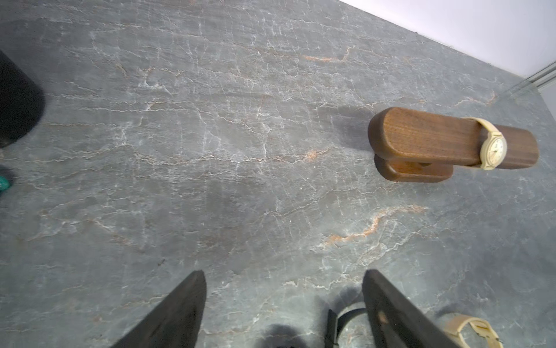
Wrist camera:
**Question:** Where should a robot be, left or right of the cream watch at pixel [495, 145], to pull it away from the side edge of the picture it's nearest?
**Answer:** left

**Question:** To drag the cream watch at pixel [495, 145] toward the middle of the image, which side of it do you hold, left or right?
**Answer:** left

**Question:** To move the beige watch at pixel [479, 324] closer to the middle of the picture, which way would it have to go, right or left?
**Answer:** left

